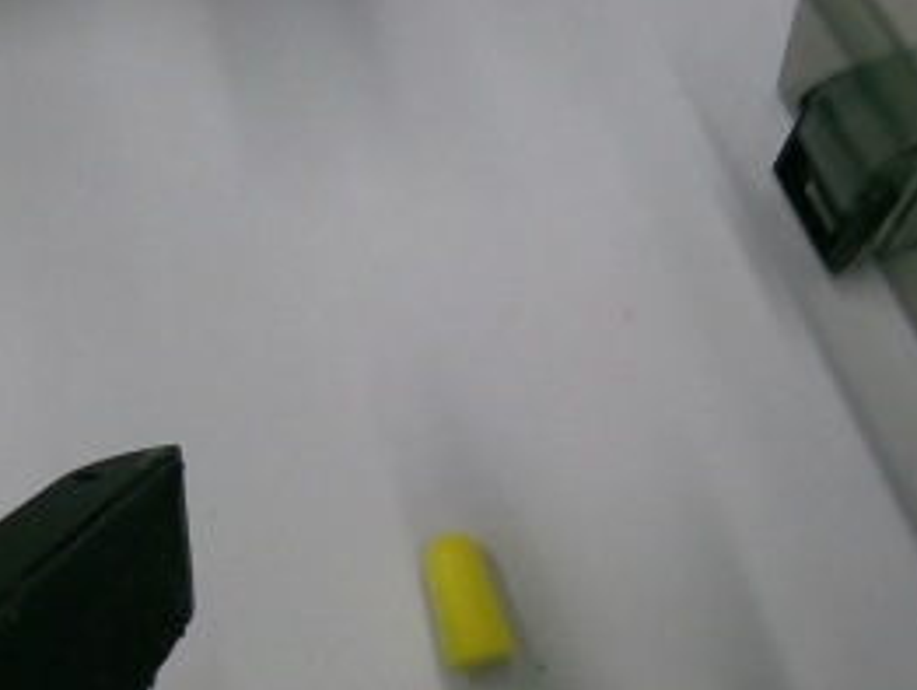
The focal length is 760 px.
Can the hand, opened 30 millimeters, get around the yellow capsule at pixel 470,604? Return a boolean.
true

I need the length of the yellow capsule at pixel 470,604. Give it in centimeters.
approximately 2.5 centimeters

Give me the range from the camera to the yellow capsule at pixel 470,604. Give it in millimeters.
approximately 135 millimeters

